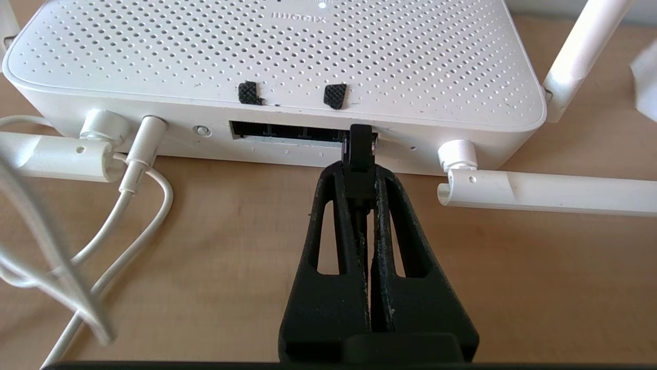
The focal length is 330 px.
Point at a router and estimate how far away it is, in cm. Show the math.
Pixel: (231, 67)
Edges: (16, 87), (542, 87)
Apparent span = 542 − 16 = 526 px
Real span ≈ 19.1 cm
Distance from the camera = focal length × real span ÷ apparent span = 330 × 19.1 ÷ 526 = 12.0 cm
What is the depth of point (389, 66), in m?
0.126
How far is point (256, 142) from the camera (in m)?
0.130
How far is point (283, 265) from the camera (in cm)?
12.2
